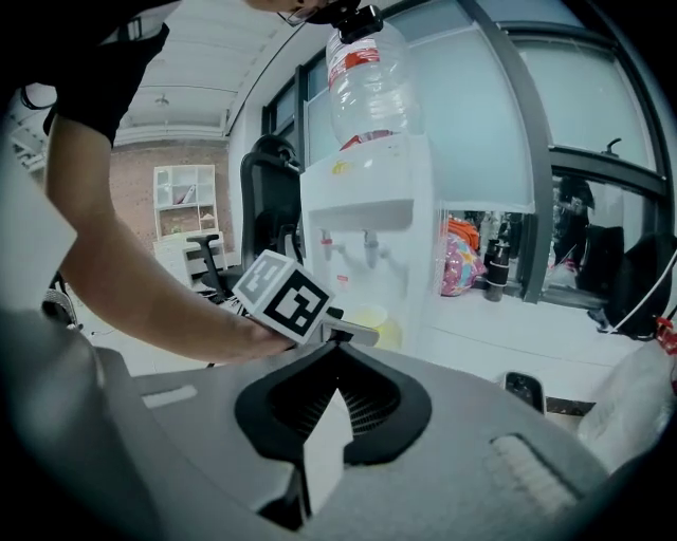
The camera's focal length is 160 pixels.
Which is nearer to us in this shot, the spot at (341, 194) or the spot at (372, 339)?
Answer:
The spot at (372, 339).
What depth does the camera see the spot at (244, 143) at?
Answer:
Around 161.7 centimetres.
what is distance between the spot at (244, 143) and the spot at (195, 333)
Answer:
Around 253.3 centimetres.
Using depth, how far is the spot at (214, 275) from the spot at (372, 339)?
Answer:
Around 82.3 centimetres.
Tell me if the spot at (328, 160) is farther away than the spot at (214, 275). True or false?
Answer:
False.
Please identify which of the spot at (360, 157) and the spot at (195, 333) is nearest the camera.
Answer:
The spot at (195, 333).
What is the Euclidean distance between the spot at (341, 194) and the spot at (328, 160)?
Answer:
Around 8.2 centimetres.
